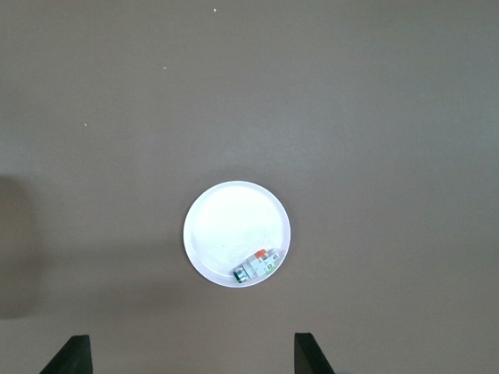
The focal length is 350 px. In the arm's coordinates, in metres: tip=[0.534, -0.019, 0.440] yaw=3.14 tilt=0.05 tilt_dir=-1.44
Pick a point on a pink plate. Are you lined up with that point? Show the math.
Pink plate: at (223, 223)
Spot straight below the gripper: (209, 232)
Error right in the image ≈ 0.025 m
Error up in the image ≈ 0.015 m
Image right, in the arm's axes = (cos(yaw), sin(yaw)) = (cos(3.14), sin(3.14)) = (-1.000, 0.002)
Image up, in the arm's axes = (-sin(yaw), cos(yaw)) = (-0.002, -1.000)
Move = error right × image right + error up × image up = 0.025 × (-1.000, 0.002) + 0.015 × (-0.002, -1.000) = (-0.025, -0.015) m
New position = tip + move = (0.534, -0.019) + (-0.025, -0.015) = (0.509, -0.034) m
Distance to move = √((-0.025)² + (-0.015)²) = 0.029 m
Lined up (within 0.02 m)? 0.029 ≥ 0.02, so no
